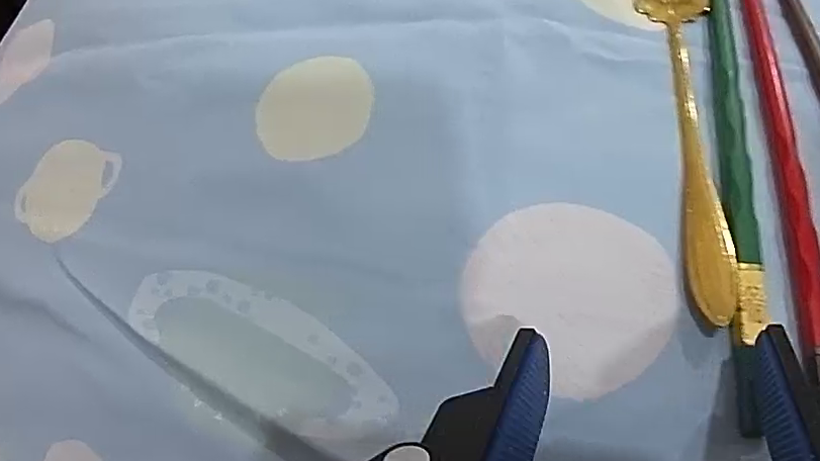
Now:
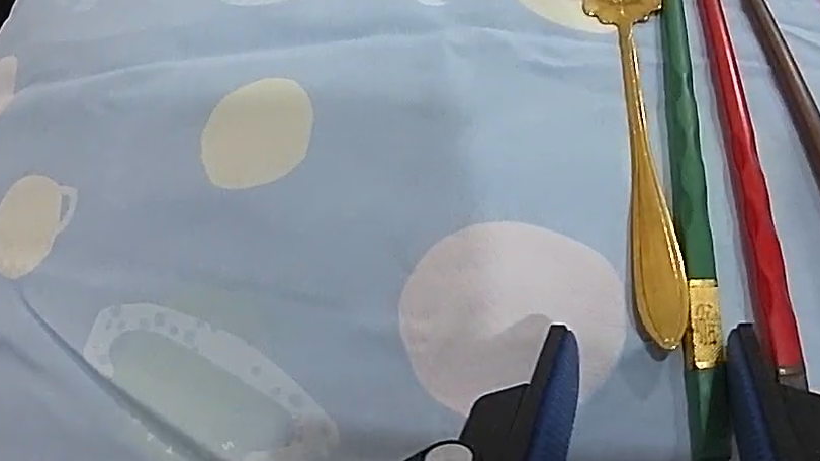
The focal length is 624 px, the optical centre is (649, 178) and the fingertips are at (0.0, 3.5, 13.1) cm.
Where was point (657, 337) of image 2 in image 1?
[708, 314]
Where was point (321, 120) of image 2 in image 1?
[381, 99]
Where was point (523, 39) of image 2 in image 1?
[579, 33]
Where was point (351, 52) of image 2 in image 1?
[408, 34]
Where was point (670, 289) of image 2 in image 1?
[721, 272]
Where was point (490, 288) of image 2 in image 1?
[550, 266]
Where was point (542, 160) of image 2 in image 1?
[598, 147]
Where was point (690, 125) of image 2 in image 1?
[736, 122]
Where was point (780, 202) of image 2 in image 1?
[817, 198]
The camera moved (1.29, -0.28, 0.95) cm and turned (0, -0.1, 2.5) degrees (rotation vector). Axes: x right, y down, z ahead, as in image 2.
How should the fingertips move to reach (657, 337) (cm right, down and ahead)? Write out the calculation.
Same point in image 1: (708, 314)
Lens distortion: small
Without the rotation = (708, 314) rotated by (0, 0.1, -2.5) degrees = (715, 311)
Parallax in x = 715 - 657 = 58 px
Pixels from centre = 715 - 649 = 66 px
Depth = (focal length · move right - pixels from centre · move ahead) / parallax = (624 · 1.29 - 66 · 0.95) / 58 = (804.96 - 62.7) / 58 = 742.26 / 58 = 12.8 cm
Right of the camera = (x - centre x) · depth / focal length = (657 - 649) · 12.8 / 624 = 0.2 cm
Down from the camera = (y - centre y) · depth / focal length = (337 - 178) · 12.8 / 624 = 3.3 cm
From the fingertips = (right, down, depth) - fingertips = (0.2, 3.3, 12.8) - (0.0, 3.5, 13.1) = (0.2, -0.2, -0.3) cm
Is that point where the fingertips would close? yes
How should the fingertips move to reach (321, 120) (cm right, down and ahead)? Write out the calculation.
Same point in image 1: (381, 99)
Lens distortion: too large to triangulate
Depth ≈ 14.5 cm
Right of the camera ≈ -8.5 cm
Down from the camera ≈ -1.5 cm
From the fingertips = (right, down, depth) - fingertips = (-8.5, -1.5, 14.5) - (0.0, 3.5, 13.1) = (-8.5, -5.0, 1.4) cm
Is that point where the fingertips would close? no
